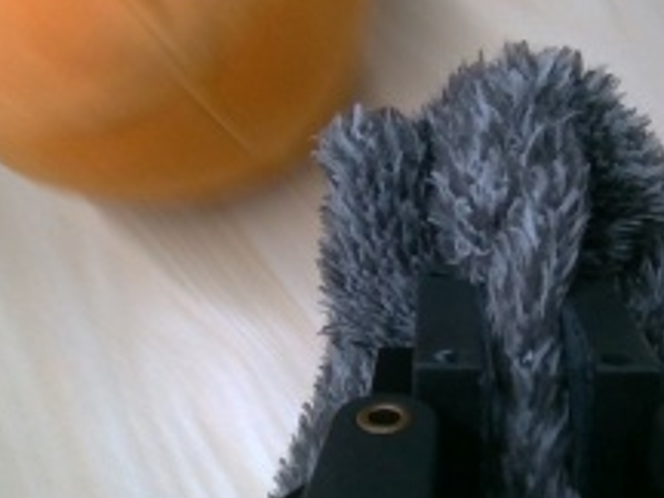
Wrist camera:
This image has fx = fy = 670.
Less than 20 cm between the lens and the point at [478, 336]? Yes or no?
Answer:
yes
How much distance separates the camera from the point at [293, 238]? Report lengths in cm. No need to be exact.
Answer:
20 cm
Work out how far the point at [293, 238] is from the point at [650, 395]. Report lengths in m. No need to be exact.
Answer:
0.14 m
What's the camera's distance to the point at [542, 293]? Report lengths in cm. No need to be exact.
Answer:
8 cm
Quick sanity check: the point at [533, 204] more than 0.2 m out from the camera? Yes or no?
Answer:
no
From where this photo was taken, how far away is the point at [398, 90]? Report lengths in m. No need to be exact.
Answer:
0.21 m
